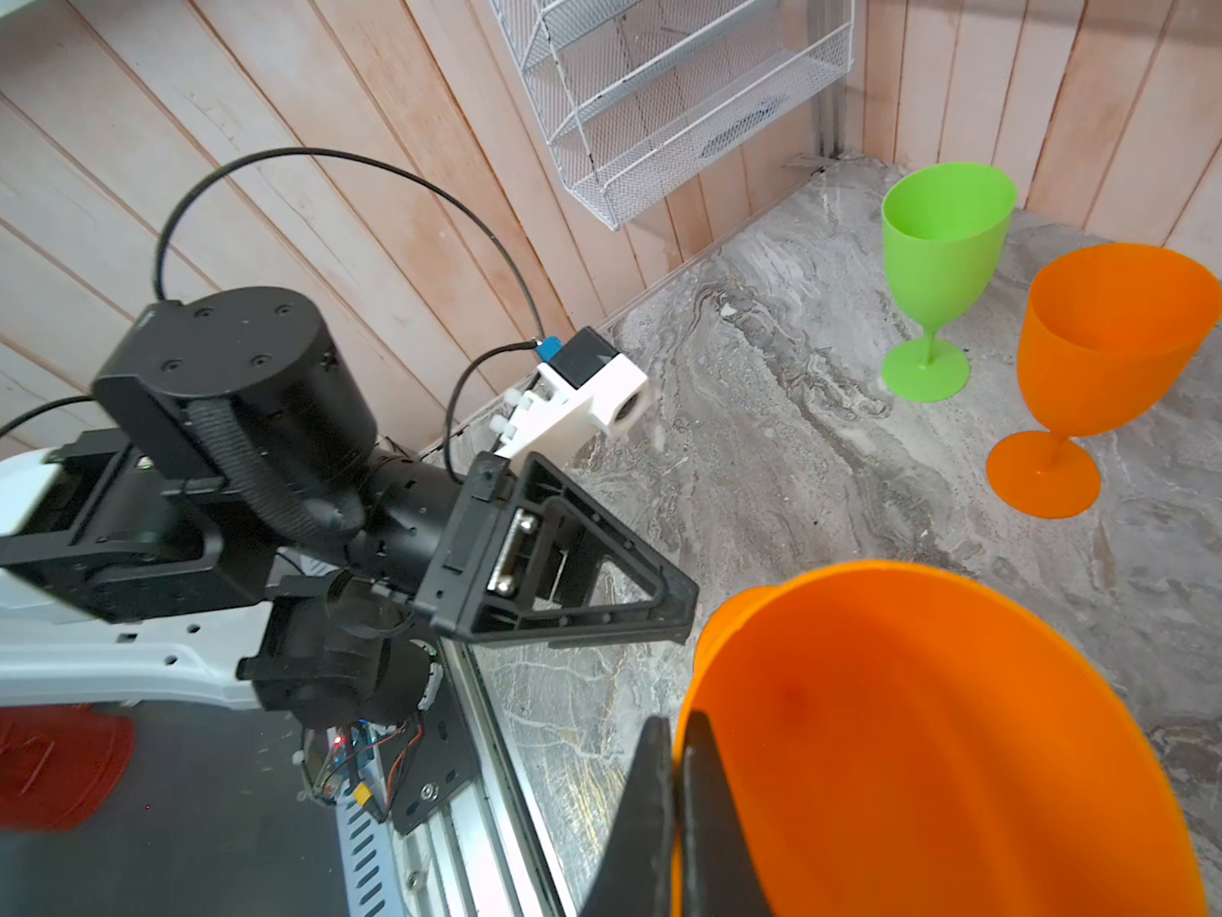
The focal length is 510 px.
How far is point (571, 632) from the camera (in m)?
0.18
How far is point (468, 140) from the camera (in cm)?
52.4
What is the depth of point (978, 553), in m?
0.38
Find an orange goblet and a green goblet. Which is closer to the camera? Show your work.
Orange goblet: at (1123, 313), depth ≈ 30.9 cm
Green goblet: at (950, 208), depth ≈ 39.1 cm
Depths: 30.9 < 39.1
Answer: orange goblet
